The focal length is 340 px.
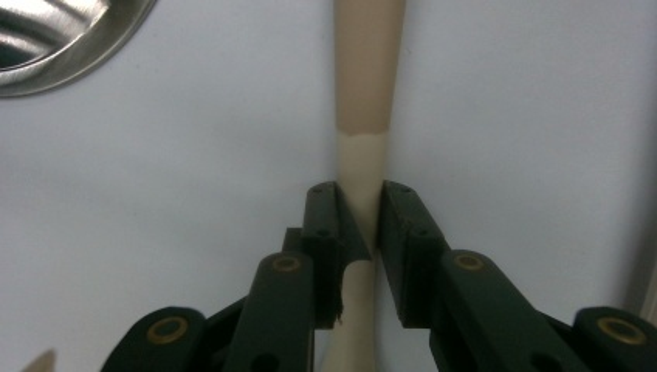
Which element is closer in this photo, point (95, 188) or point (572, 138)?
point (572, 138)

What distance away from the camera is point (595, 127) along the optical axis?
97mm

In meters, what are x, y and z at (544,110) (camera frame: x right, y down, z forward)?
(0.064, -0.022, 0.098)

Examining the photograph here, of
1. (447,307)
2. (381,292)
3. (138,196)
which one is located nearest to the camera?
(447,307)

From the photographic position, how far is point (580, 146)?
0.098 meters

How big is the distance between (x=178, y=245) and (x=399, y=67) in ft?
0.320

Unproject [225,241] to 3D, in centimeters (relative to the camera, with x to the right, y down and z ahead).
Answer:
(-3.6, 2.0, 12.0)

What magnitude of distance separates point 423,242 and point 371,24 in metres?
0.045

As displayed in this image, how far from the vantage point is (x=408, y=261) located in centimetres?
7.1

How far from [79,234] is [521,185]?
0.157m

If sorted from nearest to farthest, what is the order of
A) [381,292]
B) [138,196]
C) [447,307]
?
[447,307] < [381,292] < [138,196]

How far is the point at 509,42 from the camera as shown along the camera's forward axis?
0.318 ft

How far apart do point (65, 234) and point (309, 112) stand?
0.105m

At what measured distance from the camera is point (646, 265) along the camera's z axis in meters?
0.100

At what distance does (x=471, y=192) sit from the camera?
0.105m

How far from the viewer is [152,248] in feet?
0.408

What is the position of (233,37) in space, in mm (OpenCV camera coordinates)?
(-30, -48, 108)

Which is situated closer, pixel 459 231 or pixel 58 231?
pixel 459 231

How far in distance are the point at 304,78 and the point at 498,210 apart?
73 mm

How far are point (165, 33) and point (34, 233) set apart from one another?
0.093 m

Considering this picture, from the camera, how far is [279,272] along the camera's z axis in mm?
64

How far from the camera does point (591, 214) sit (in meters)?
0.100
